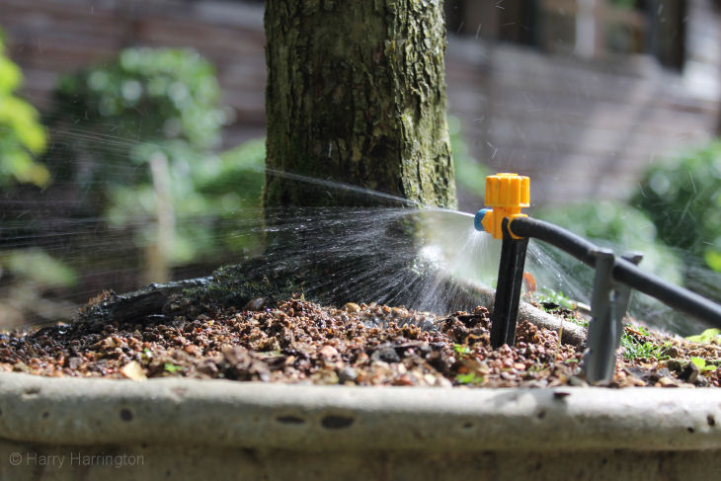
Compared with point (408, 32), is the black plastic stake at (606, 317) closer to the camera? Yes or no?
yes

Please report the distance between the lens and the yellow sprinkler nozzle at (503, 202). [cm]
49.3

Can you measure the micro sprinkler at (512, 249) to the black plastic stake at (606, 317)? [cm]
7.4

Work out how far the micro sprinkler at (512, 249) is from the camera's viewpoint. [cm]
49.2

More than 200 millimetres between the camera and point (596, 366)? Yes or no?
yes

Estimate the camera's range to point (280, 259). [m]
0.625

